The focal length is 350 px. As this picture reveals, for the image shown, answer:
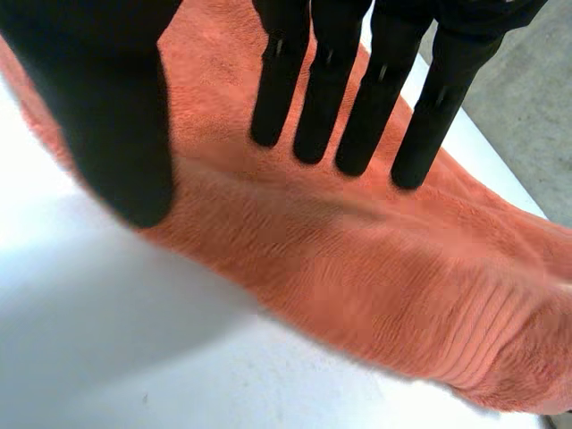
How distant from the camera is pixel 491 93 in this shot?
59.2 cm

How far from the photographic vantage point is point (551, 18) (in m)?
0.52

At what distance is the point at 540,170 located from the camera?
1.824ft

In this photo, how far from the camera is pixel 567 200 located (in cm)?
53.7

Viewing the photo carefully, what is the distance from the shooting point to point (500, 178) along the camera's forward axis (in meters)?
0.53

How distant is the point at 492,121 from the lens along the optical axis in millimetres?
594

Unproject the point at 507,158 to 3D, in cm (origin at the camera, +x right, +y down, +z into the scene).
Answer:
(37.6, -8.9, 58.6)

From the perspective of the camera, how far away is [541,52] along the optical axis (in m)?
0.54

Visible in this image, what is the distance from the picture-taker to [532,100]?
0.55 meters

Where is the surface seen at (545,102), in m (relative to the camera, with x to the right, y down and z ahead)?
(0.408, -0.170, 0.541)

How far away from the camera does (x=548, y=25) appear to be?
0.53 meters
